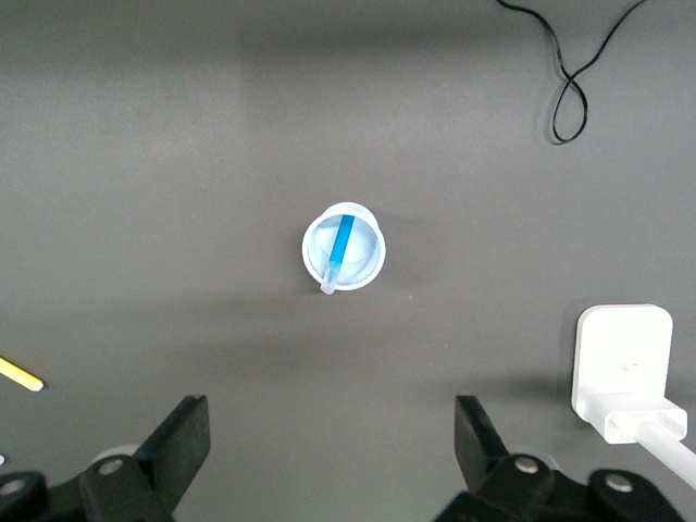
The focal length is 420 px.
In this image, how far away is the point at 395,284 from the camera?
568mm

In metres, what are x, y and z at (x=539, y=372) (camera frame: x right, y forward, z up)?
(0.266, 0.589, -0.155)

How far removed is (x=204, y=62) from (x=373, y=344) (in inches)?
16.69

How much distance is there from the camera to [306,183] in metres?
0.542

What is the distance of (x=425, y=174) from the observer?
21.11 inches

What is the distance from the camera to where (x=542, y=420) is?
0.605 metres

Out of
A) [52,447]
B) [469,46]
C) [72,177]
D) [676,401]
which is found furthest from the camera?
[52,447]

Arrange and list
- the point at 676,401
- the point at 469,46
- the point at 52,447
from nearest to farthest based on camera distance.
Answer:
the point at 469,46 < the point at 676,401 < the point at 52,447

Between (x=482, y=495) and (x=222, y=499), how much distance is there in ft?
2.238

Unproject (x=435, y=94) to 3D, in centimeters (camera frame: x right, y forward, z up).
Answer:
(10.4, 51.6, 20.7)

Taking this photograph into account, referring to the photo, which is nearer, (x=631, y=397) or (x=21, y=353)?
(x=631, y=397)

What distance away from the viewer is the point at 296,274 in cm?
56.8

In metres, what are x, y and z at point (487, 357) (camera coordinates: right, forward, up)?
(0.191, 0.586, -0.132)

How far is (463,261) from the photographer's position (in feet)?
1.833

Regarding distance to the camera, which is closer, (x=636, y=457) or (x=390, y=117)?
(x=390, y=117)

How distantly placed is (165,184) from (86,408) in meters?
0.362

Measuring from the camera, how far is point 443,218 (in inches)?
21.53

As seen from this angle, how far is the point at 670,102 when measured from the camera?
51.1 cm

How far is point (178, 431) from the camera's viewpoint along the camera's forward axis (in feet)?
0.413

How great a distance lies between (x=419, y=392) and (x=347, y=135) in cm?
36.7

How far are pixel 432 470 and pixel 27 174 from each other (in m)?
0.700

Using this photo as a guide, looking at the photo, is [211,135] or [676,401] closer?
[211,135]

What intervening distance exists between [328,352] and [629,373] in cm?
41.1
